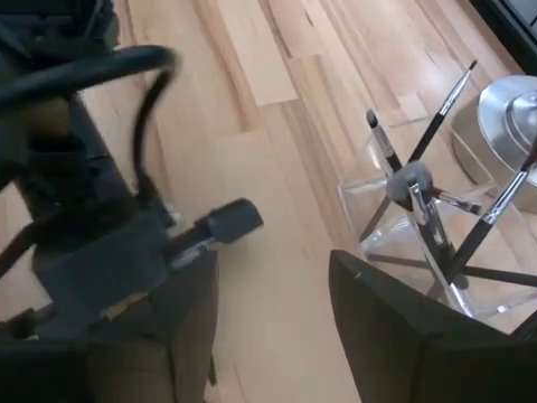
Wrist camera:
How far forward until the jaws are level with the thin dark brush handle near x=436, y=122?
a: 0.244m
b: 0.148m
=> b
how much up/down does the arm need to go, in the gripper's own frame, to face the thin dark brush handle near x=436, y=122 straight on
a: 0.022m down
b: 0.022m up
=> b
Which way must you shift to be aligned with the thin dark brush handle near x=436, y=122: left or right?
a: left
b: right
=> b
